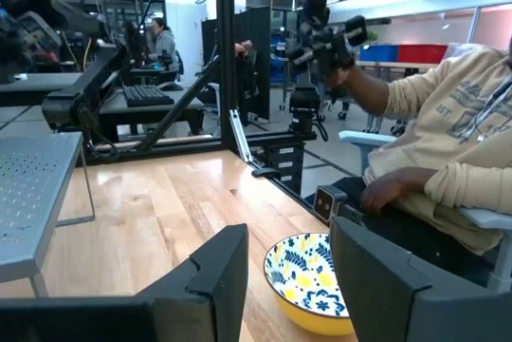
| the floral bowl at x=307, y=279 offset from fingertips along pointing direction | 18cm |
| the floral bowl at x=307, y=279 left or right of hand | right |
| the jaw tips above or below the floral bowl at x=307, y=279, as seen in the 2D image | above |
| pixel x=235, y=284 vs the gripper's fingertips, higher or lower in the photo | lower |
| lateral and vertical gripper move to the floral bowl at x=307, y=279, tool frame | right 4cm; down 17cm |
